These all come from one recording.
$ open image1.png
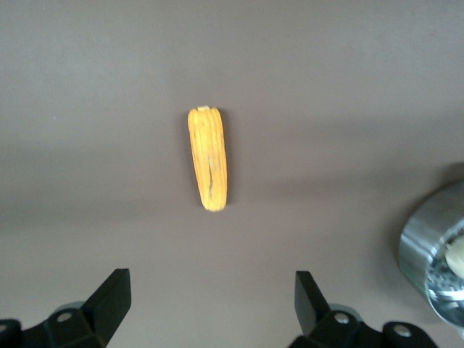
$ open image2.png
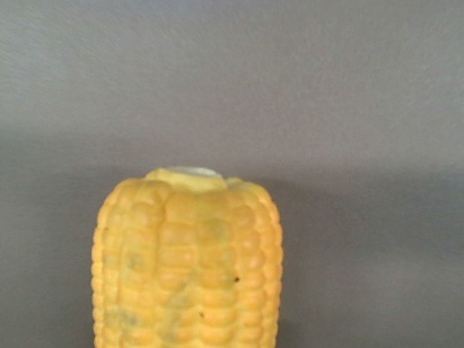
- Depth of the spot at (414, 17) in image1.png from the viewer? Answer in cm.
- 38.1 cm
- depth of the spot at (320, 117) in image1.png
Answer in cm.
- 42.2 cm
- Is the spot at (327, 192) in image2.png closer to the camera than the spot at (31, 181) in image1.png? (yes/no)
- yes
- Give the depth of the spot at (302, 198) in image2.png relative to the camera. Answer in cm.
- 15.7 cm
